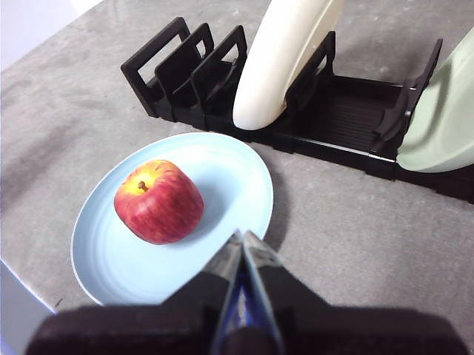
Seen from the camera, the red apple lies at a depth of 25.7 centimetres.
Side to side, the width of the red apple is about 7.2 centimetres.
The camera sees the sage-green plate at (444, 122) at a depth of 30.3 centimetres.
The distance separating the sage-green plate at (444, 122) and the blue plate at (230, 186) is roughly 20.6 centimetres.
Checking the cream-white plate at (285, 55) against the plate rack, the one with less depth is the cream-white plate.
